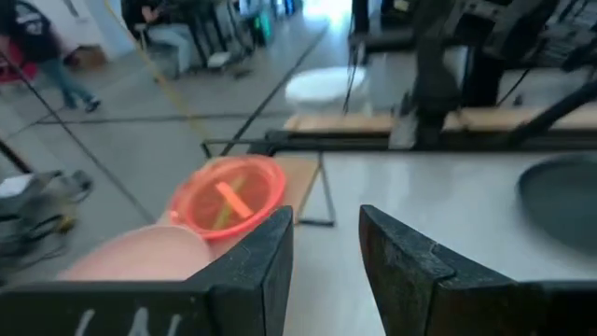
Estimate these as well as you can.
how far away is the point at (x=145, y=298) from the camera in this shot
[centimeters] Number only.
3.4
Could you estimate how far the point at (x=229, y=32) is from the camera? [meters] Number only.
3.849
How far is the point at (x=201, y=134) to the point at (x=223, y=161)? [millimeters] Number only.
2463
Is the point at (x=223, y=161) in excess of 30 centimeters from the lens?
yes
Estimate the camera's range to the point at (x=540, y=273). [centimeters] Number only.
38.9
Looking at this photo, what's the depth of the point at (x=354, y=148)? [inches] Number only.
27.0
